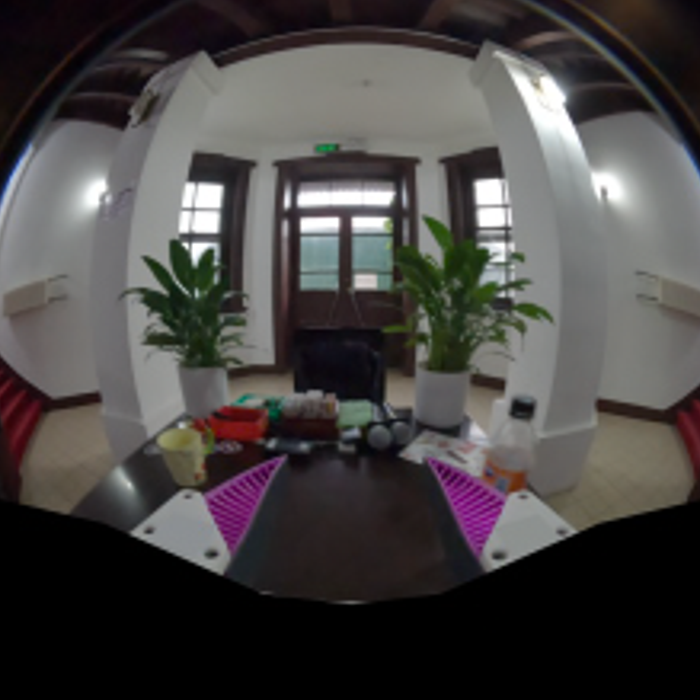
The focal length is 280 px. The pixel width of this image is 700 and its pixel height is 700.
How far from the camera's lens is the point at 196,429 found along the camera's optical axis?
482 mm

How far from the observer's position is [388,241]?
3.730 meters

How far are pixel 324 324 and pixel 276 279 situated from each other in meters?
0.933

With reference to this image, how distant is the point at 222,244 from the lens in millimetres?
3511

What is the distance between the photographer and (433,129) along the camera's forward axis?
2.567 meters

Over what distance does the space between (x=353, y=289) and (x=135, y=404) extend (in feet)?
10.319

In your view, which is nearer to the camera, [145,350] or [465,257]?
[465,257]

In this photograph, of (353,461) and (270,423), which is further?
(270,423)

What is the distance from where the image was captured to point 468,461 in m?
0.533

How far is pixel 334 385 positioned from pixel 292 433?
532mm

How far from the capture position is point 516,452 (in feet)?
0.746

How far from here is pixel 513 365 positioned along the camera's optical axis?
139.1 centimetres

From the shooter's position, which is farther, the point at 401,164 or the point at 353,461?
the point at 401,164

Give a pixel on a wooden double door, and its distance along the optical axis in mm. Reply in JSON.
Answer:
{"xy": [343, 257], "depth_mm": 3762}

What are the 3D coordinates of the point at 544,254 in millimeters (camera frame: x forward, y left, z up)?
(1018, -919, 454)

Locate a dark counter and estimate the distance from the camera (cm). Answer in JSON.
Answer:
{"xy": [340, 538], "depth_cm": 34.6}

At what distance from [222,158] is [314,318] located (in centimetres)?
274.0

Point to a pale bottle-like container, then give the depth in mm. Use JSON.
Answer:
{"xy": [516, 442], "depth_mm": 230}

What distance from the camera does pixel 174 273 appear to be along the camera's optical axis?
65.6cm

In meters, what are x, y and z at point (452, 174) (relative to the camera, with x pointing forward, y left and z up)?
(2.961, -1.341, 2.323)
